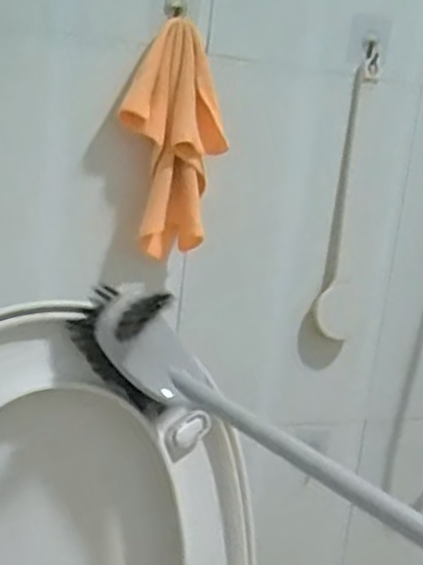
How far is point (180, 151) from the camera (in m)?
0.796
